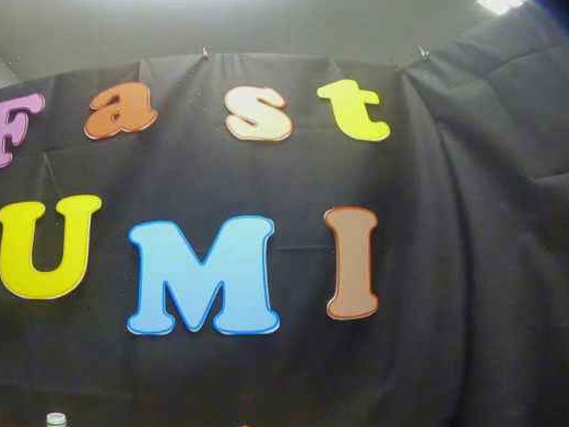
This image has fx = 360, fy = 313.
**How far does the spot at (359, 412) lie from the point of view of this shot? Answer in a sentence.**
It's about 79.9 cm away.

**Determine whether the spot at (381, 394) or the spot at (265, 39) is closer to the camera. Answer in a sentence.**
That's the spot at (381, 394).

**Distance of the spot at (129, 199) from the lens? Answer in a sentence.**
I'd estimate 84.3 cm.

